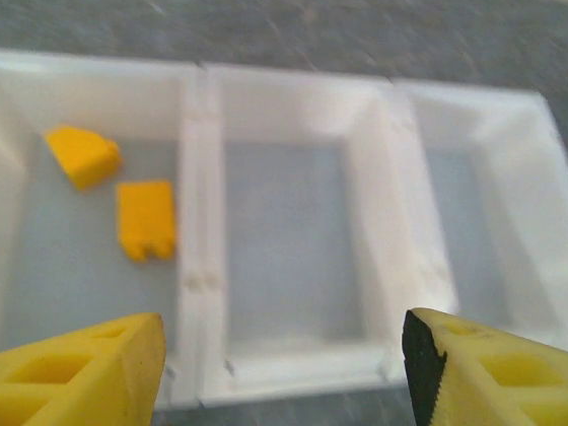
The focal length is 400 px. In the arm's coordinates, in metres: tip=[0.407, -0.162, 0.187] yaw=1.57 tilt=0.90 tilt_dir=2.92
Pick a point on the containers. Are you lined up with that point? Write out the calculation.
Containers: pixel (194, 243)
Spot straight below the gripper: (222, 346)
Gap right in the image: about -0.017 m
Gap up in the image: about 0.045 m
Image right, in the arm's axes = (cos(yaw), sin(yaw)) = (cos(1.57), sin(1.57)) = (0.001, 1.000)
Image up, in the arm's axes = (-sin(yaw), cos(yaw)) = (-1.000, 0.001)
Move = gap right * image right + gap up * image up = -0.017 * (0.001, 1.000) + 0.045 * (-1.000, 0.001) = (-0.045, -0.017) m
New position = tip + move = (0.407, -0.162) + (-0.045, -0.017) = (0.362, -0.179) m
Length of the move = sqrt((-0.045)^2 + (-0.017)^2) = 0.048 m
Lined up (within 0.02 m)? 0.048 >= 0.02, so no
